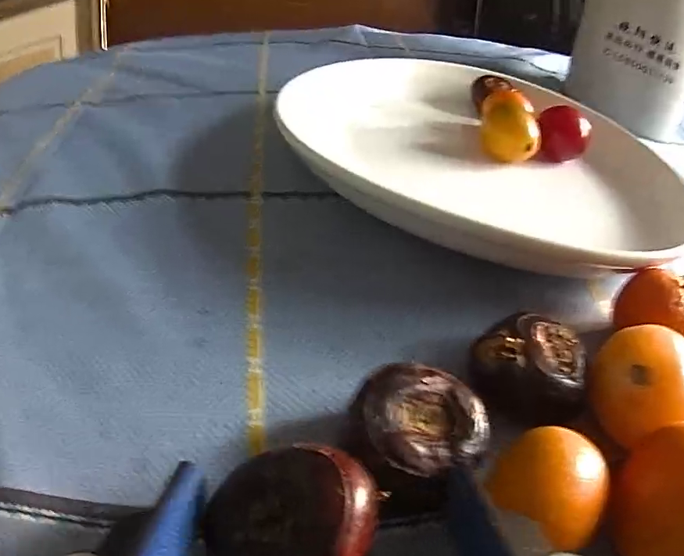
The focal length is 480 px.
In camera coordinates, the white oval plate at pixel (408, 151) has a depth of 280 millimetres.
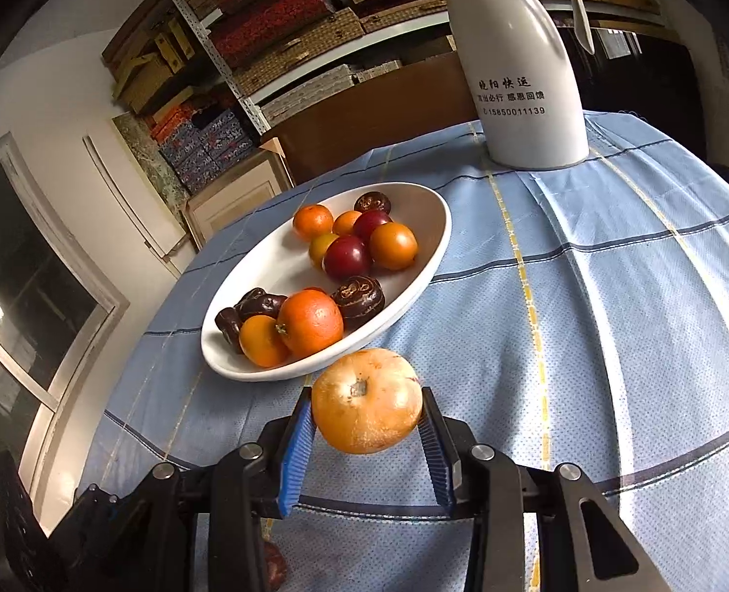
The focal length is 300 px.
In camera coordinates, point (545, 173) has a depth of 276 millimetres.
